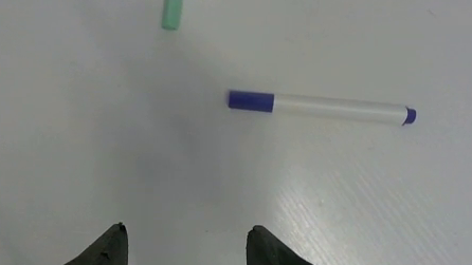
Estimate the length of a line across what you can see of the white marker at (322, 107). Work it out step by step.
Actual size ≈ 12.5 cm
Edges: (227, 98), (415, 116)
Apparent size = √((415 − 227)² + (116 − 98)²) = 189 px
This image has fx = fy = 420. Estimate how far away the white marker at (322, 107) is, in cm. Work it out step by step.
Distance = focal length × actual size ÷ apparent size = 420 × 12.5 ÷ 189 = 27.8 cm
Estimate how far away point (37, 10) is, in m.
0.31
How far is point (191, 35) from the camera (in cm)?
29.5
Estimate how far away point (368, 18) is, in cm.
28.1
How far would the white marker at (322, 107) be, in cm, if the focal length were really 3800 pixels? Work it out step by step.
Distance = focal length × actual size ÷ apparent size = 3800 × 12.5 ÷ 189 = 251.3 cm
